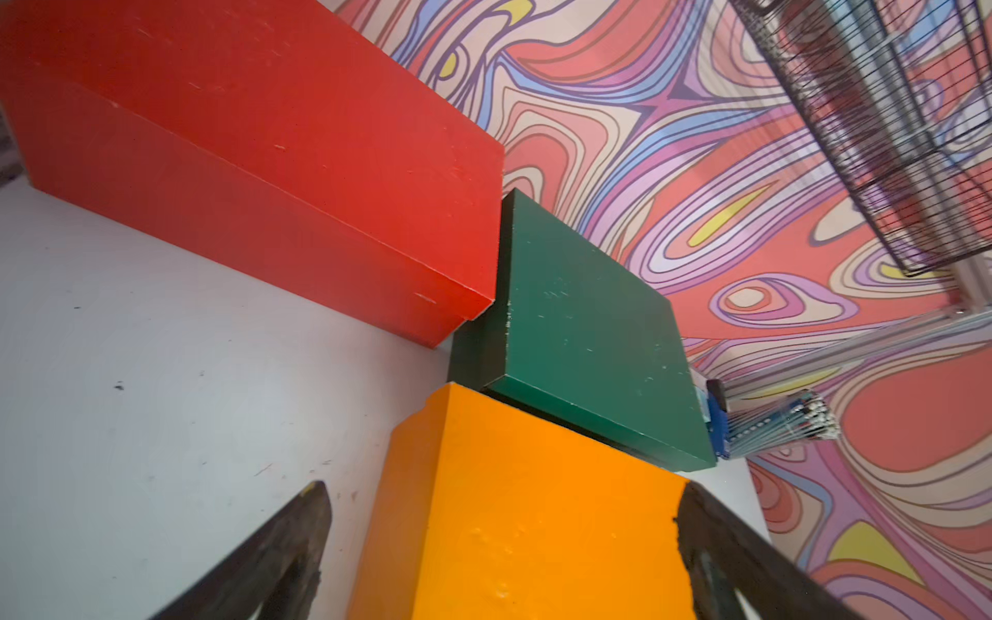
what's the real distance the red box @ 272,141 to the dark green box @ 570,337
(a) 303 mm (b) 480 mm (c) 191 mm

(a) 303 mm

